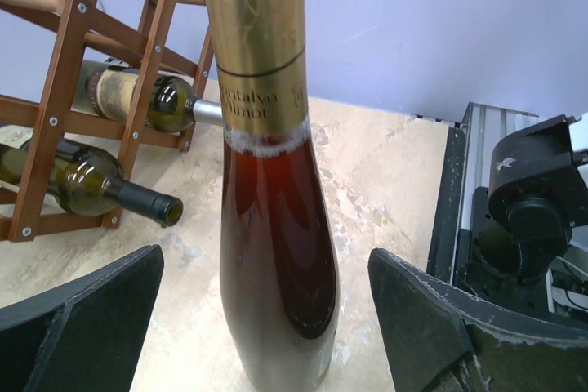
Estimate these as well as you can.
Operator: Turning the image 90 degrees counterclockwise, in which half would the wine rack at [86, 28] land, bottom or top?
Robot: bottom
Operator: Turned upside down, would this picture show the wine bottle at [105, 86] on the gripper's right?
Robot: yes
